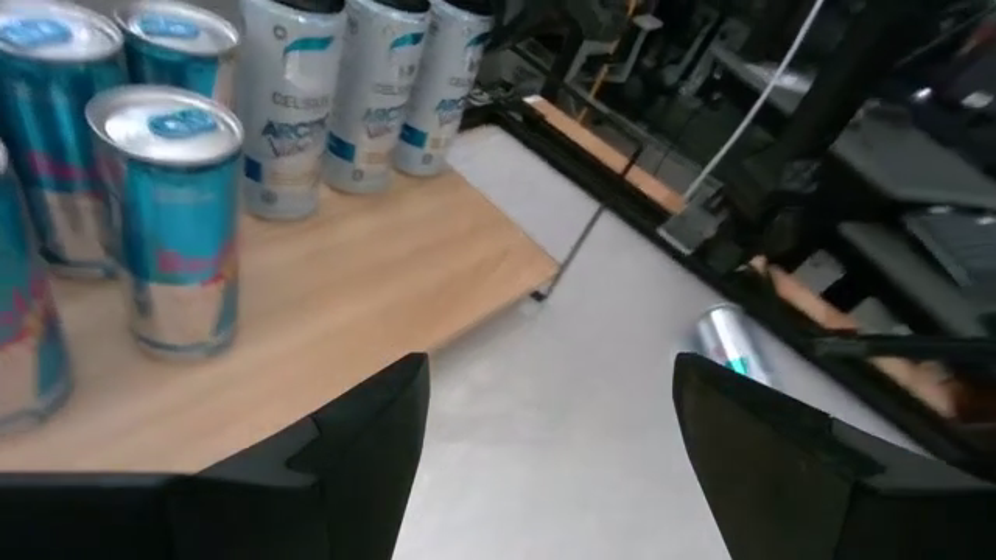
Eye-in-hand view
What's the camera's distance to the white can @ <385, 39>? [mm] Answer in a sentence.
I'd estimate 326 millimetres.
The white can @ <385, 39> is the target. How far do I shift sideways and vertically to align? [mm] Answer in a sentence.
Slide 87 millimetres left and 95 millimetres up.
